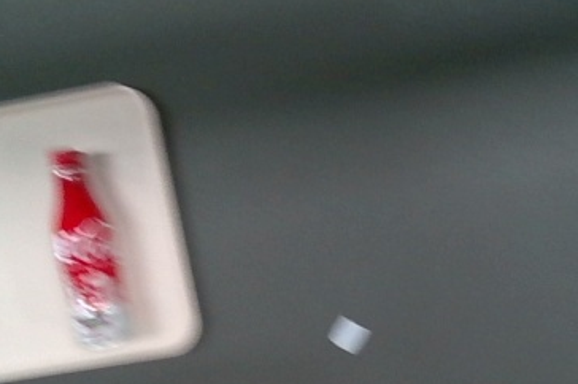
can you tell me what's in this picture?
a red and silvery-white bottle lies on a cream tray, with a small pale square thing off to the right on a dark grey surface.

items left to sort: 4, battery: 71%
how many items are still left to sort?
4 items

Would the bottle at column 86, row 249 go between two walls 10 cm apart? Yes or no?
yes

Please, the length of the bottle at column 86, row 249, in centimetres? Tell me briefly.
It comes to about 18.7 cm.

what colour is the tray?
cream or off-white

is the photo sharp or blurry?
pretty blurry

